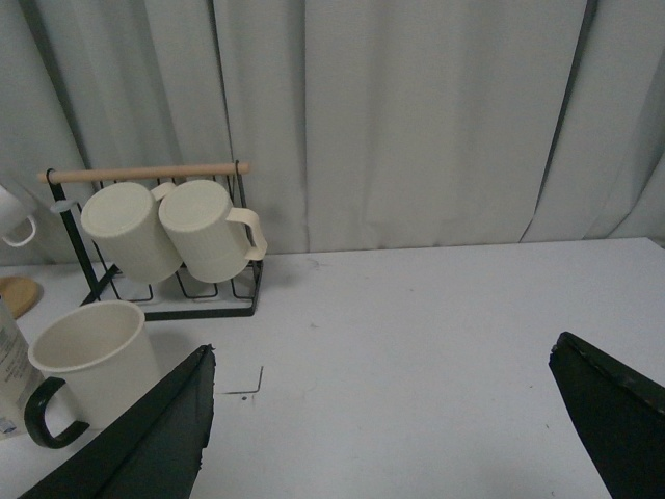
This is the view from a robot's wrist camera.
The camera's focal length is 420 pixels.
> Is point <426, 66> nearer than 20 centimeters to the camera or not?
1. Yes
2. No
2
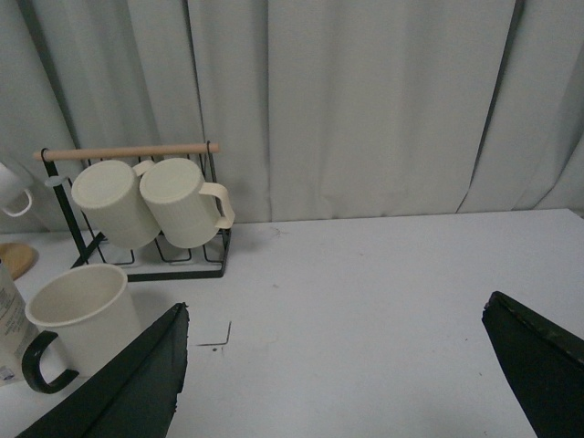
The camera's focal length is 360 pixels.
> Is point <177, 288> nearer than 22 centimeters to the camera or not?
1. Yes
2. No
2
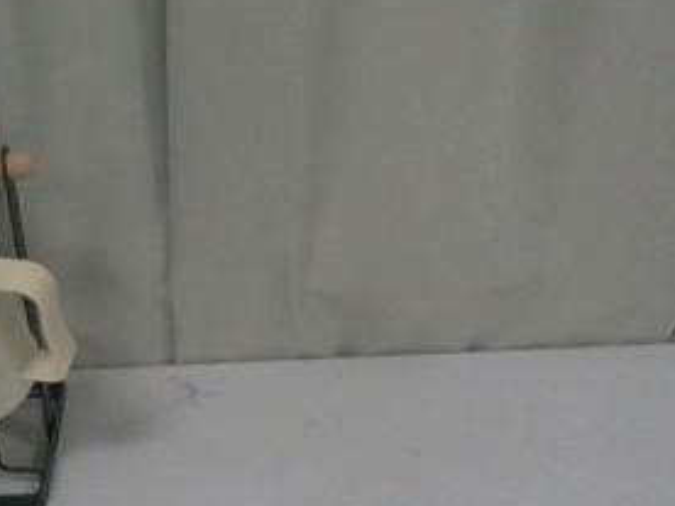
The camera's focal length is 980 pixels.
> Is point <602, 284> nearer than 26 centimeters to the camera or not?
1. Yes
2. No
2
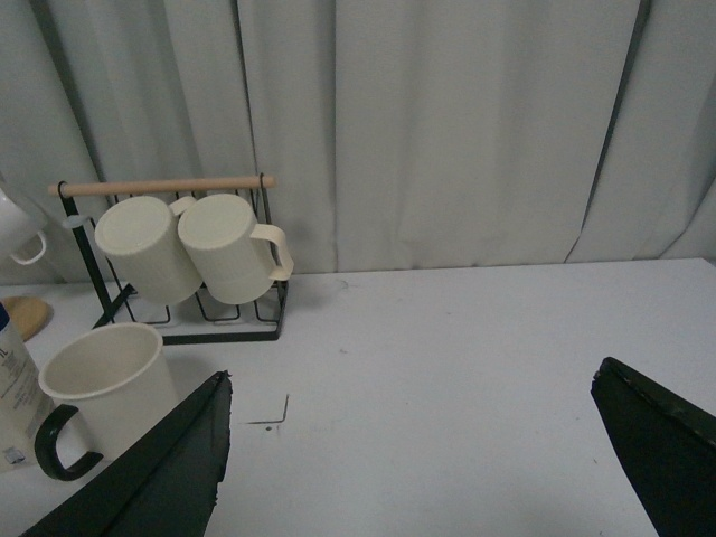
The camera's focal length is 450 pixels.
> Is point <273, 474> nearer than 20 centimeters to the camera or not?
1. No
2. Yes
1
